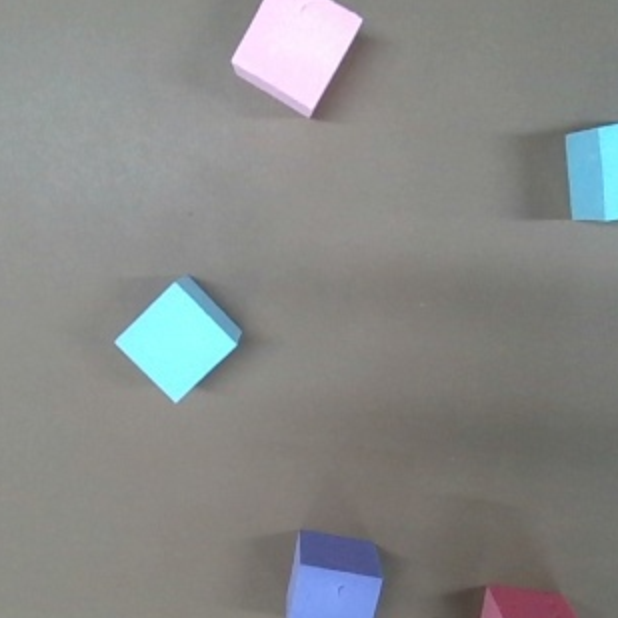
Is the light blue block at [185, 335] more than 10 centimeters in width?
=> no
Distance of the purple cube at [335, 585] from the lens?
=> The camera is 0.561 meters from the purple cube at [335, 585].
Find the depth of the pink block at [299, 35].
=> Roughly 0.483 meters.
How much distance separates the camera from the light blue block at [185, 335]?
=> It's about 0.525 meters away.
